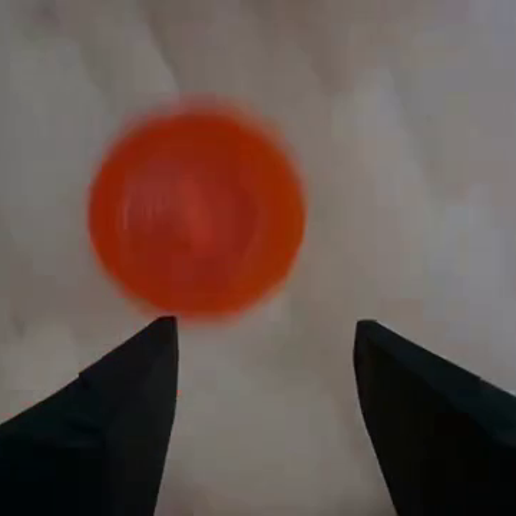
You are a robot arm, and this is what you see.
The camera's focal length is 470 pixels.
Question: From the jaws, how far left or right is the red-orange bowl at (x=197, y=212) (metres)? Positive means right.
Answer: -0.025

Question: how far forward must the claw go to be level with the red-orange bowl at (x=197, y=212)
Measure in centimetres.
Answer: 18.9

